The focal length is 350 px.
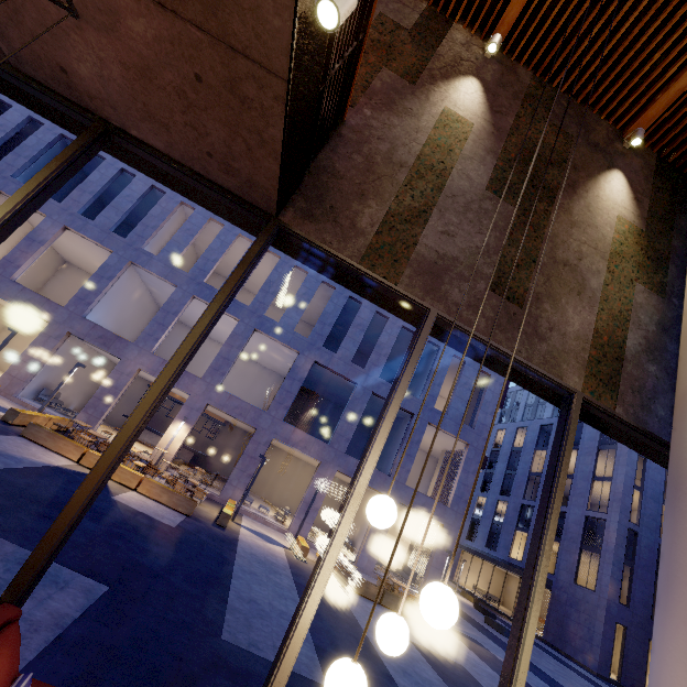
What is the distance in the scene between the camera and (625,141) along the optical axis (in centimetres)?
571

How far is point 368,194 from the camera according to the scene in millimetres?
4207

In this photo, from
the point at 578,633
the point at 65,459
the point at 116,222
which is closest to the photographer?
the point at 65,459

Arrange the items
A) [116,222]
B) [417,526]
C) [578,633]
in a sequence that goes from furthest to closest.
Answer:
1. [578,633]
2. [417,526]
3. [116,222]

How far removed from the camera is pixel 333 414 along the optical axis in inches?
1123

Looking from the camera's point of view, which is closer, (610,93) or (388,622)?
(388,622)

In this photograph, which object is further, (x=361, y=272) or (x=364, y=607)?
(x=364, y=607)

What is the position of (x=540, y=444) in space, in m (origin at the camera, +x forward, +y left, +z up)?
(41.75, -23.47, -12.04)

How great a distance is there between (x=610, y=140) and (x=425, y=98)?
3.27m

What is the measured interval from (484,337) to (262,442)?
17141 millimetres

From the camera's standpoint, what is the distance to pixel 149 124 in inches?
136

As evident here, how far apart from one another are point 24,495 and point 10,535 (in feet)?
7.07

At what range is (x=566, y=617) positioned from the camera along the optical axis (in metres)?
27.8

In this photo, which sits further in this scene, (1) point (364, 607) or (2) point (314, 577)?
(1) point (364, 607)

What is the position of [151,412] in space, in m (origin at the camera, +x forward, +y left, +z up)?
(3.05, 1.66, -0.60)

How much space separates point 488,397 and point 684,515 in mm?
21464

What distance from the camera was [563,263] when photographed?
464 centimetres

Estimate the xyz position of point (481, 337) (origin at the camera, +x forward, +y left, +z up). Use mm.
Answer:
(3998, -1574, 67)

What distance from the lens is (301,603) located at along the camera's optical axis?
2.91 meters

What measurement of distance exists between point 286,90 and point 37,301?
73.4 feet

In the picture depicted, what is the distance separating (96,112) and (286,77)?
2.53 meters

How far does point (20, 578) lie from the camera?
248cm

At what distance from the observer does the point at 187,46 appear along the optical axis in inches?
100
